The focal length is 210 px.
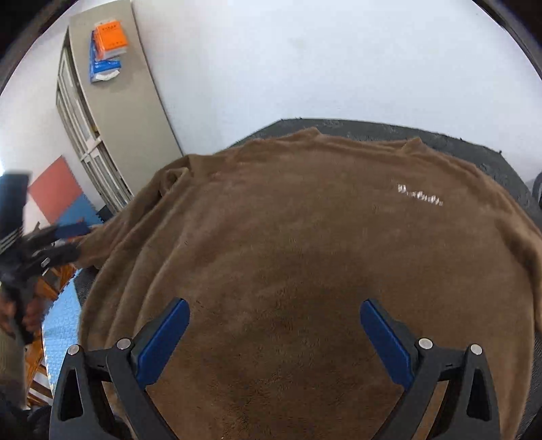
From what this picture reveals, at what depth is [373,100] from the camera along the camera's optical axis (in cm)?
50.6

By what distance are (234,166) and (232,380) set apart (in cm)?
33.9

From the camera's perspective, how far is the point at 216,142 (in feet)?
3.219

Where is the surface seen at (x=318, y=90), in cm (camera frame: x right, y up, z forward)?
(15.2, 48.4, 57.5)

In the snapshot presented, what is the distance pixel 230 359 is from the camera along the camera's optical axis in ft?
0.419

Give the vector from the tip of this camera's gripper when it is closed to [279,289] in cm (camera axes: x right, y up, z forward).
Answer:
(0.4, -0.8, 3.4)

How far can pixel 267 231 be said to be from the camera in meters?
0.217

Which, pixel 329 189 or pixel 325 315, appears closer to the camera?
pixel 325 315

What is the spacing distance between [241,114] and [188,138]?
1.478ft

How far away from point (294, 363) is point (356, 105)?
71.2 centimetres

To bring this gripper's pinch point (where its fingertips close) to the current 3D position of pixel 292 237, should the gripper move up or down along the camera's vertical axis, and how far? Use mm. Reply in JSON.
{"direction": "up", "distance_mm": 33}

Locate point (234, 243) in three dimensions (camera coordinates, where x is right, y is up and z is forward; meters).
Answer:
(-0.040, -0.010, 0.212)

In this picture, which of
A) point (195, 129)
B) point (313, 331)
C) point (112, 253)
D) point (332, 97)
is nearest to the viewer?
point (313, 331)

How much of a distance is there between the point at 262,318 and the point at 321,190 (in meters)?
0.174

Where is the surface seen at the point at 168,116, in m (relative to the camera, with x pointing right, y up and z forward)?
(-0.632, 0.708, 1.000)

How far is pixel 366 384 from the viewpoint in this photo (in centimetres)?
9.7

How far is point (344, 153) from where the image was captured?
324 mm

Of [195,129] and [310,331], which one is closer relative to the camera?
[310,331]

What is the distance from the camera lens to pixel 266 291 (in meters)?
0.165

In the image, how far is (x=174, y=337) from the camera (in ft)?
0.273

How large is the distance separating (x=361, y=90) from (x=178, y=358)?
0.752 m

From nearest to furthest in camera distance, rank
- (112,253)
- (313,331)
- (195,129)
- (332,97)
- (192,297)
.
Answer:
(313,331), (192,297), (112,253), (332,97), (195,129)

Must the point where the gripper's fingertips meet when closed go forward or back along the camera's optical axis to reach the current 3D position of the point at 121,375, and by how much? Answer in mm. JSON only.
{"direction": "back", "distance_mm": 87}

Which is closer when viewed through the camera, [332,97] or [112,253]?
[112,253]

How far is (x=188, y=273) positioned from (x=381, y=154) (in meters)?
0.324

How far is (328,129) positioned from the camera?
0.512 metres

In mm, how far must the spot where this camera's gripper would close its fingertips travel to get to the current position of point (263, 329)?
36
